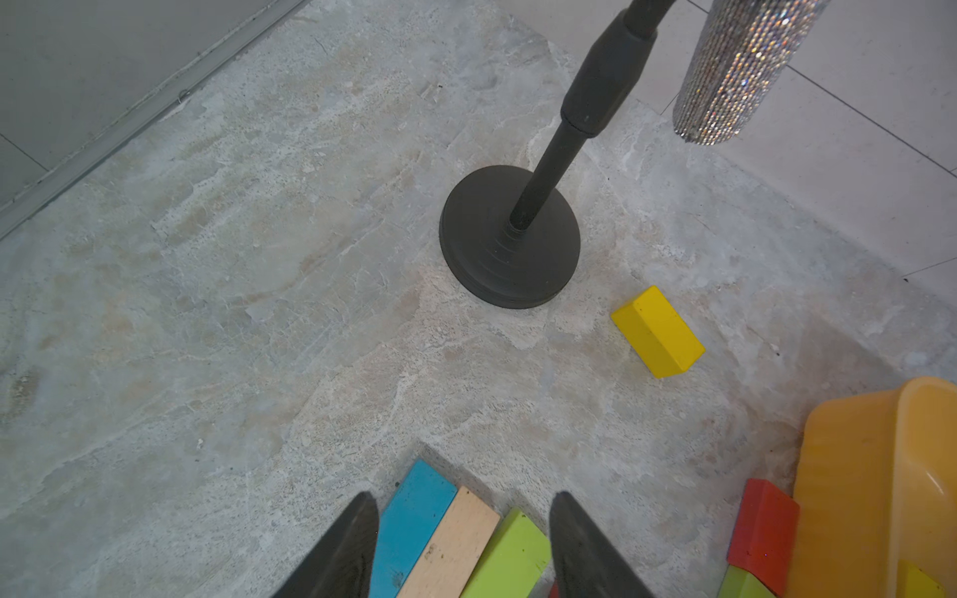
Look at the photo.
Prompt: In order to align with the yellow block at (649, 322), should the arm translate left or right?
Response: Right

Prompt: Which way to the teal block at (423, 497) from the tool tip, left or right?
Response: Left

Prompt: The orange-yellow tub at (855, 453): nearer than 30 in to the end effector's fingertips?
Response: Yes

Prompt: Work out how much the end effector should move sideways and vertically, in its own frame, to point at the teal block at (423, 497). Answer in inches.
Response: Left by 0.9 in / down by 3.3 in

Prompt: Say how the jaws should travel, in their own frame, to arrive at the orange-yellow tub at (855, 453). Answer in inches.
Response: Right by 10.1 in / down by 3.5 in / forward by 3.7 in

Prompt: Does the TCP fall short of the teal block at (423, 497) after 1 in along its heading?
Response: Yes

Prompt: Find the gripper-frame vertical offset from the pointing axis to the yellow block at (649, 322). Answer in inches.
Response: Down by 1.0 in

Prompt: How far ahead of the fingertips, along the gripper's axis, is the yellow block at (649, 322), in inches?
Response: 5.7 in

